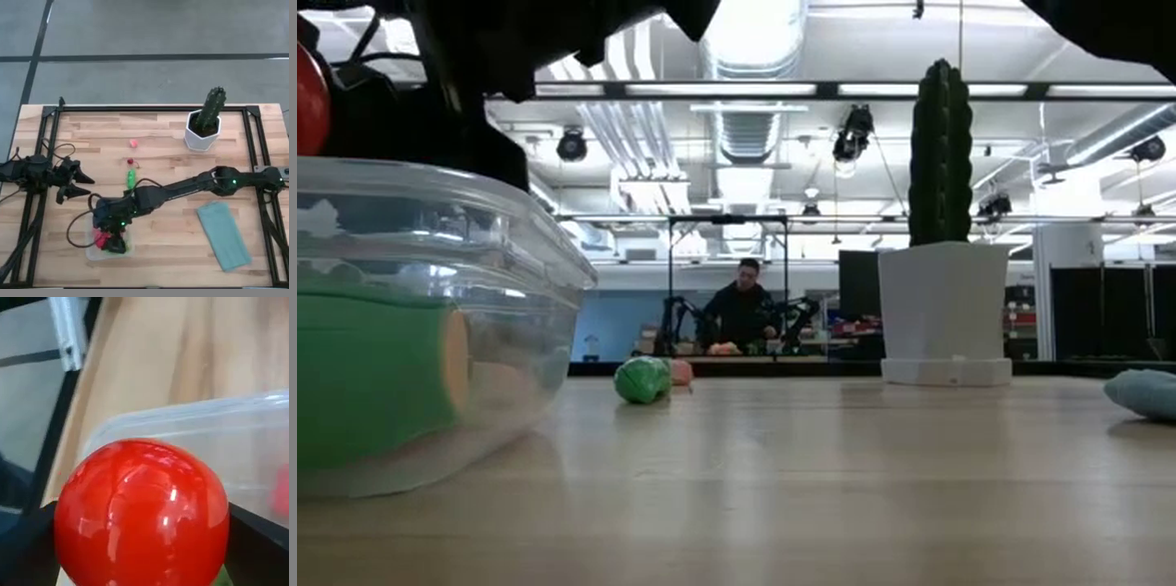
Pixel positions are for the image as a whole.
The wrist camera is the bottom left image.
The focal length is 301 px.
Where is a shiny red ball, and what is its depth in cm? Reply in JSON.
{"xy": [140, 527], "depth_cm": 7.7}
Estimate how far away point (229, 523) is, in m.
0.09
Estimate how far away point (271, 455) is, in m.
0.19
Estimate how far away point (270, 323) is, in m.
0.22
